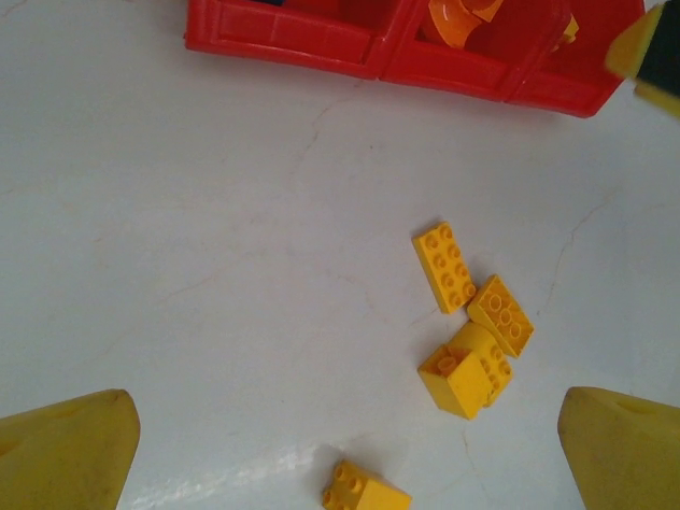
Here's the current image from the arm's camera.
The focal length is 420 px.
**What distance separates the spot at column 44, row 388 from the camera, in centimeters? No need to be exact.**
Around 20 centimeters.

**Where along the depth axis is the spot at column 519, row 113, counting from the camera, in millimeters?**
The spot at column 519, row 113 sits about 383 millimeters away.

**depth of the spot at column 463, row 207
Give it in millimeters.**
Close to 342 millimeters.

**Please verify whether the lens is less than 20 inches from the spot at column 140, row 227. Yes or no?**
Yes.

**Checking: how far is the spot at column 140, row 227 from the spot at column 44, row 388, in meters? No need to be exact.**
That's roughly 0.09 meters.

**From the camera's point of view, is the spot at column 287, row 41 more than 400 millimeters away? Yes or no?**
No.

